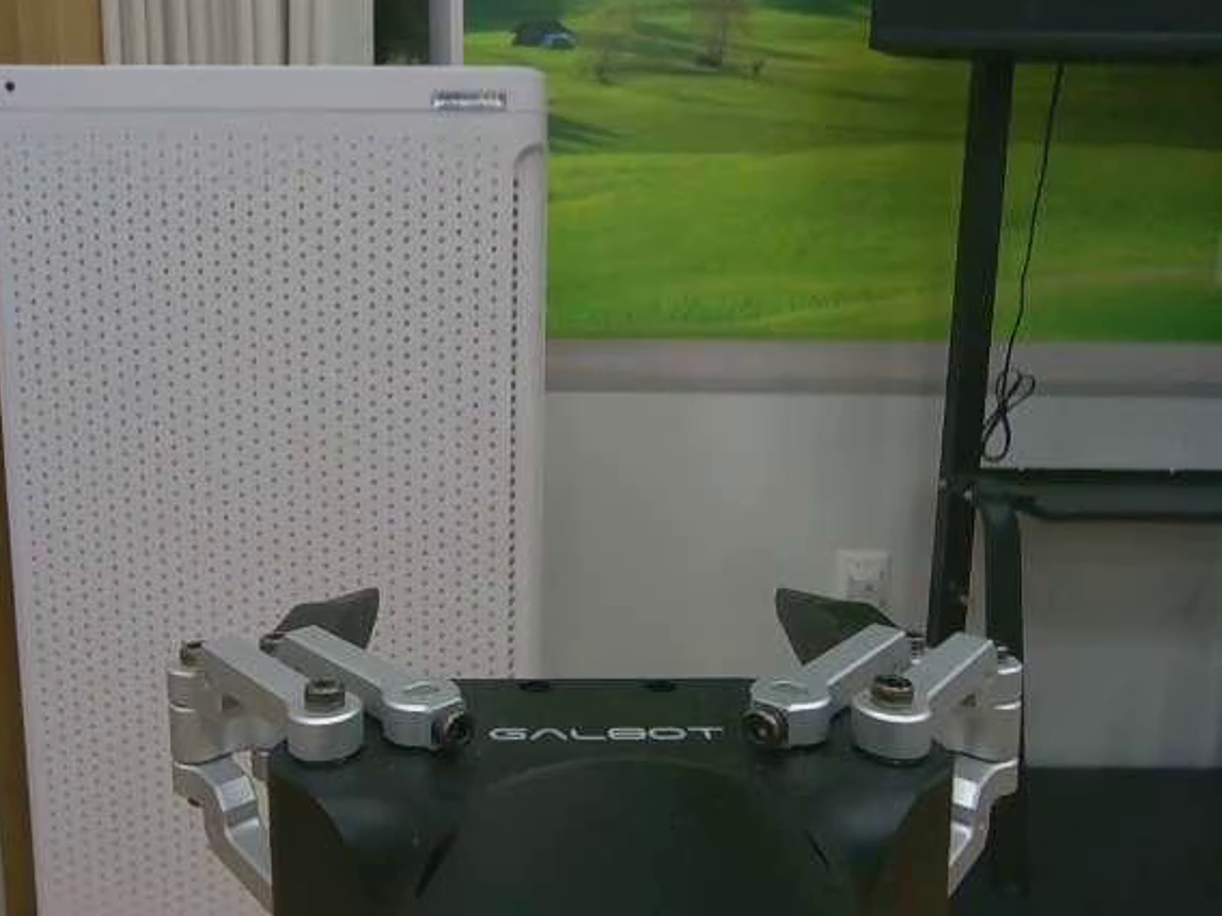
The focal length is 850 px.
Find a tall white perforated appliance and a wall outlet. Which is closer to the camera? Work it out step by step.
Tall white perforated appliance: pixel (266, 274), depth: about 84.3 cm
Wall outlet: pixel (861, 570), depth: about 139.0 cm
Depths: 84.3 < 139.0
Closer: tall white perforated appliance
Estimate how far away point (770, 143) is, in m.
1.310
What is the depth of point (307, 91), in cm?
81.7
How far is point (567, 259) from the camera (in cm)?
134.6
